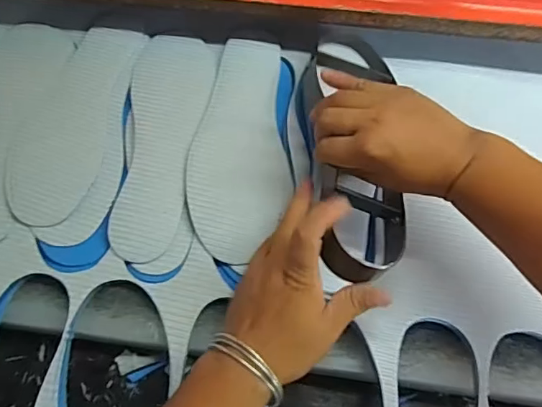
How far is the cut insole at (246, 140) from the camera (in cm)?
50.6
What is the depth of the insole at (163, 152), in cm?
50.8
